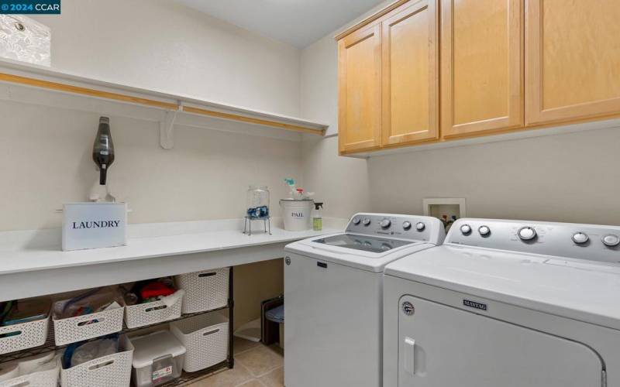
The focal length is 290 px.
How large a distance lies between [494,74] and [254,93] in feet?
6.36

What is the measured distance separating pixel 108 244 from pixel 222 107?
1161mm

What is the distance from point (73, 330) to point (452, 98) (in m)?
2.25

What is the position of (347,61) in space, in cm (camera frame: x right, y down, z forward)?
(27, -94, 205)

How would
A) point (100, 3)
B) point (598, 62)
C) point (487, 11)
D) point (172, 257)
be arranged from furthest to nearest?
point (100, 3) > point (172, 257) > point (487, 11) > point (598, 62)

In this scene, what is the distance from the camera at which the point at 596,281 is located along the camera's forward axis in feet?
2.99

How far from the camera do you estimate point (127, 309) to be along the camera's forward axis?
1620 mm

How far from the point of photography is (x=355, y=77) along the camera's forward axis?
1988 millimetres

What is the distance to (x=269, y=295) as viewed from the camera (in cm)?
271

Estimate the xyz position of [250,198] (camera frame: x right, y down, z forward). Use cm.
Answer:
(-54, 5, 261)

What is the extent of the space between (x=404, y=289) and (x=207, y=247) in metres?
1.13

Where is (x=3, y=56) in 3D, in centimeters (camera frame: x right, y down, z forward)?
(-155, -70, 146)

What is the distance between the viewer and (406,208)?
2.09m

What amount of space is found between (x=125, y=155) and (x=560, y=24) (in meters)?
2.48

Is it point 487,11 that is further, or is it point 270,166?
point 270,166

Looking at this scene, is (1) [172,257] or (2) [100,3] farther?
(2) [100,3]

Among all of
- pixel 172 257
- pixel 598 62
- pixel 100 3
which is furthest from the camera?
pixel 100 3

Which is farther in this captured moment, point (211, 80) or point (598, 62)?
point (211, 80)

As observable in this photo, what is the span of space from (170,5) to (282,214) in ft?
6.12

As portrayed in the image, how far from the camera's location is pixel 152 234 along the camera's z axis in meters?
2.08

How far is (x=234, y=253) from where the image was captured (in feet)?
5.98

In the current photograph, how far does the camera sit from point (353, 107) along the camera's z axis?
1998 millimetres

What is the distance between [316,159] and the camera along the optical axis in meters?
2.82
